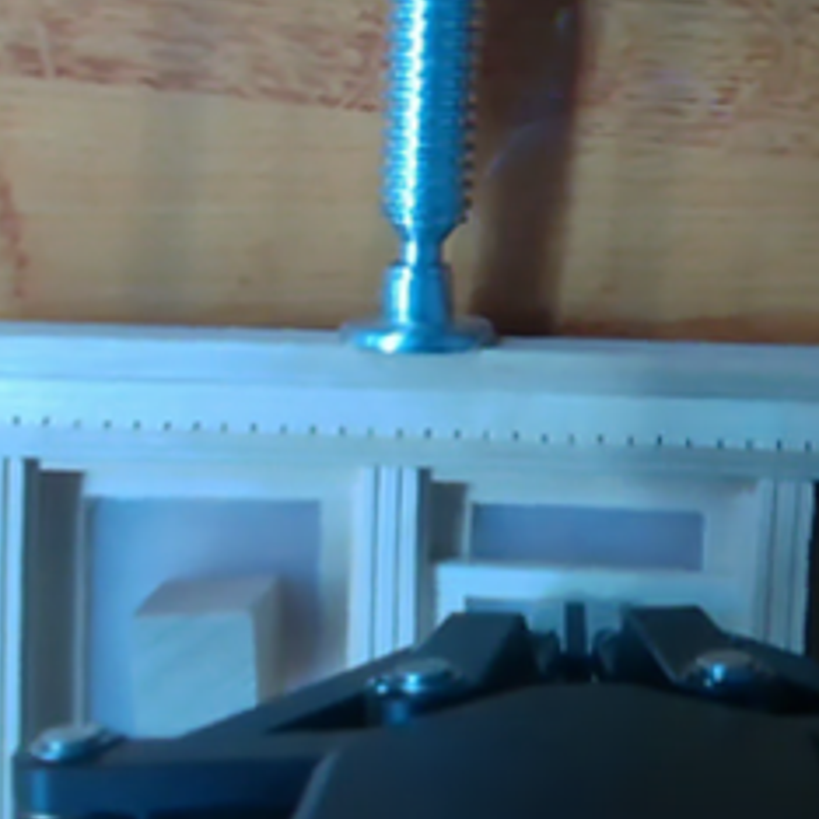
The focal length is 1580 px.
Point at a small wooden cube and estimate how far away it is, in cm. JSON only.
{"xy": [208, 624], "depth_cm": 25.1}
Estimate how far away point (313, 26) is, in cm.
26.4
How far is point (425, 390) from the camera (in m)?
0.248
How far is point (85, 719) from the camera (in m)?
0.268
